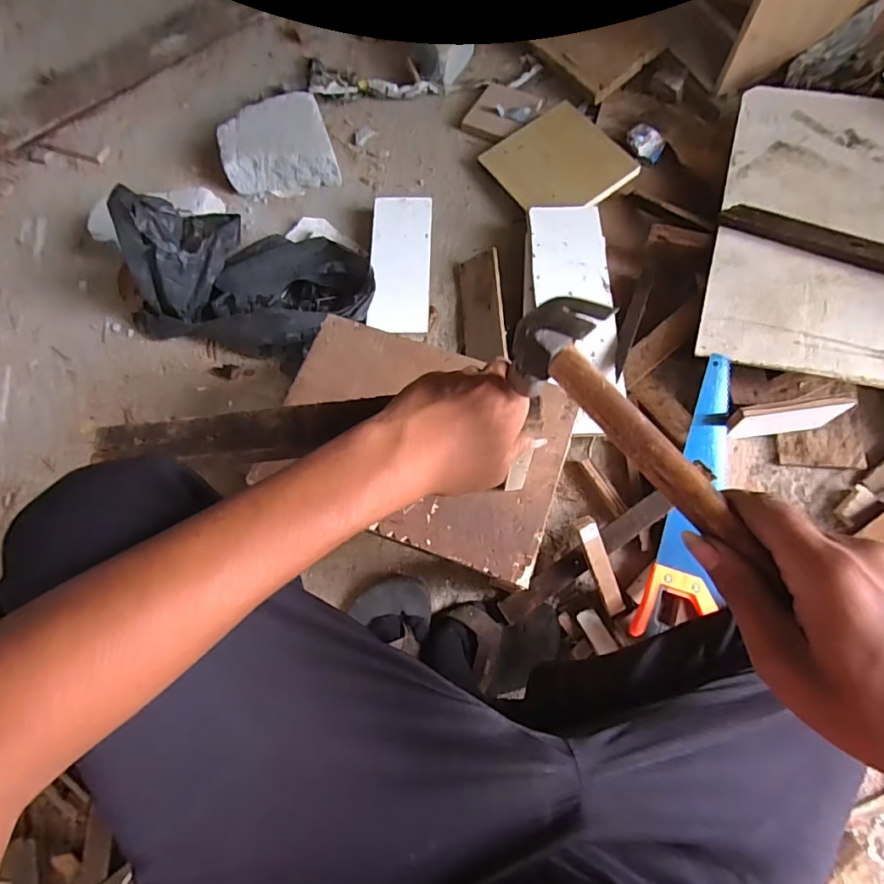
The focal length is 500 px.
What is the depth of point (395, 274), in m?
0.84
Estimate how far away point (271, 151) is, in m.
0.92
